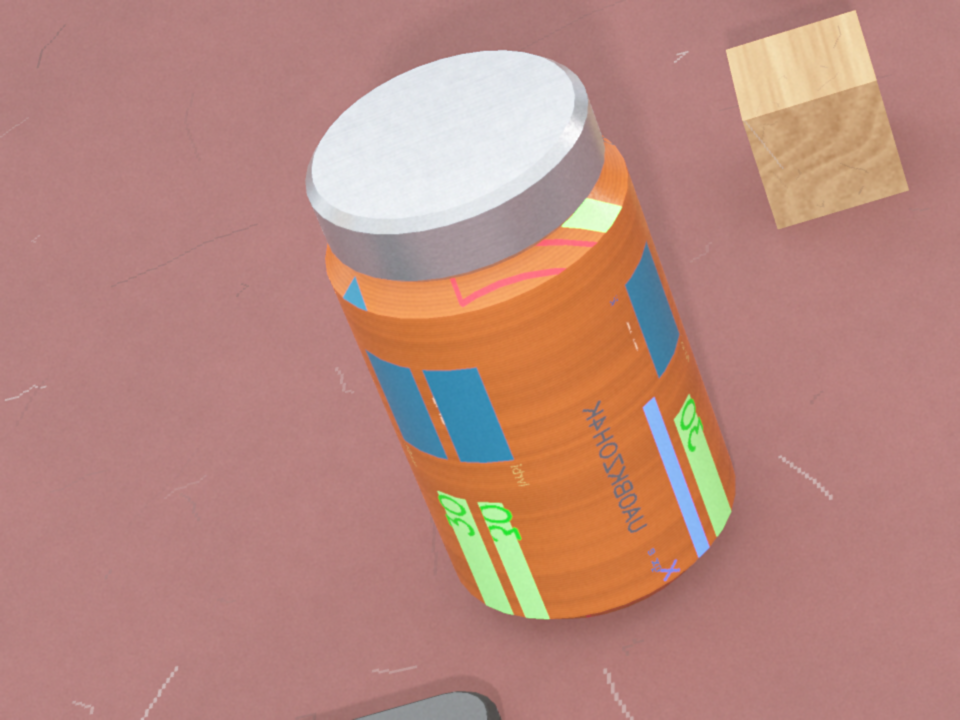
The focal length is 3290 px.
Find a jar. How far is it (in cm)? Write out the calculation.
Location: (521, 334)
Endpoints: (412, 70), (641, 600)
Size in the image = sqrt((641 - 412)^2 + (600 - 70)^2) = 577 px
Real size: about 11.3 cm
Depth = focal length * real size / size in the image = 3290 * 11.3 / 577 = 64.4 cm
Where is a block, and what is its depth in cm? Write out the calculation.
Location: (816, 120)
Endpoints: (788, 31), (842, 209)
Size in the image = sqrt((842 - 788)^2 + (209 - 31)^2) = 186 px
Real size: about 4.2 cm
Depth = focal length * real size / size in the image = 3290 * 4.2 / 186 = 74.3 cm
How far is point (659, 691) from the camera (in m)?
0.631
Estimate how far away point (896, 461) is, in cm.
66.2
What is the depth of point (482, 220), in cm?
59.3
